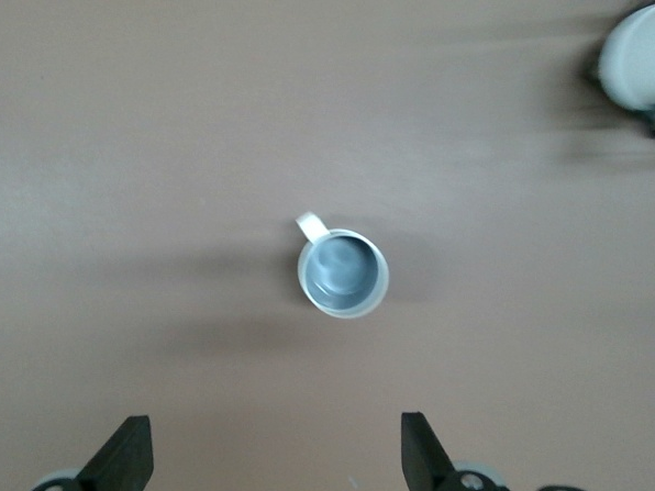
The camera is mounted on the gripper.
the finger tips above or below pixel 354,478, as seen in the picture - Above.
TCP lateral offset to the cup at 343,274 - Right 6cm.
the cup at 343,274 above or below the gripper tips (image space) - Above.
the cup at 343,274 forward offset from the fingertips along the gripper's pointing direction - 34cm.
